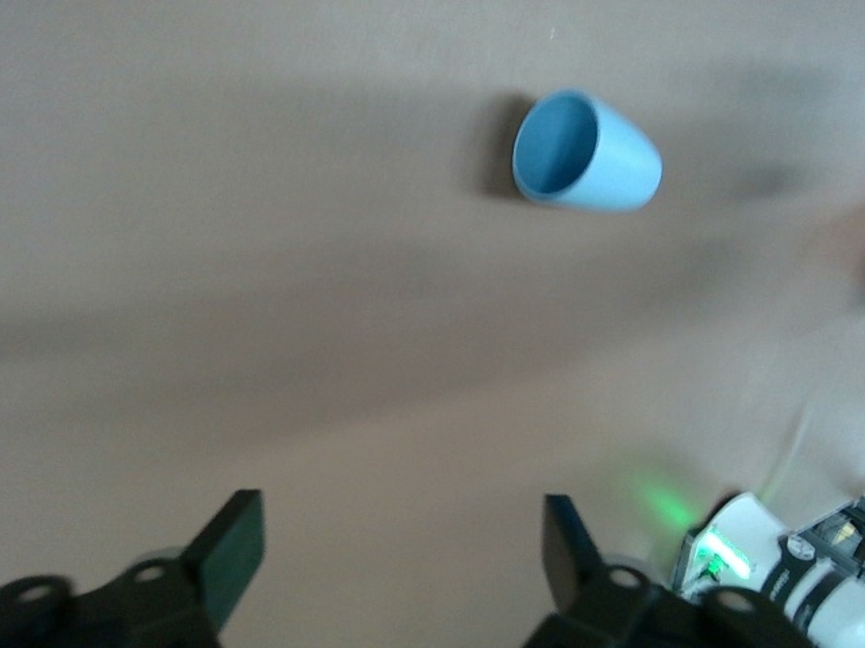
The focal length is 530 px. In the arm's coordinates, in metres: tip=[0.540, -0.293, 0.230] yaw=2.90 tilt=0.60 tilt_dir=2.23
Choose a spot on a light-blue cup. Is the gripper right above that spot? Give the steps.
Light-blue cup: at (602, 176)
Spot straight below the gripper: (257, 298)
Error right in the picture ≈ 0.219 m
Error up in the picture ≈ 0.066 m
Picture right, in the arm's axes = (cos(yaw), sin(yaw)) = (cos(2.90), sin(2.90)) = (-0.971, 0.239)
Picture up, in the arm's axes = (-sin(yaw), cos(yaw)) = (-0.239, -0.971)
Move = error right * picture right + error up * picture up = 0.219 * (-0.971, 0.239) + 0.066 * (-0.239, -0.971) = (-0.228, -0.012) m
Goal = tip + move = (0.540, -0.293) + (-0.228, -0.012) = (0.312, -0.305) m
Length of the move = sqrt((-0.228)^2 + (-0.012)^2) = 0.228 m
Lined up (within 0.02 m)? 0.228 >= 0.02, so no
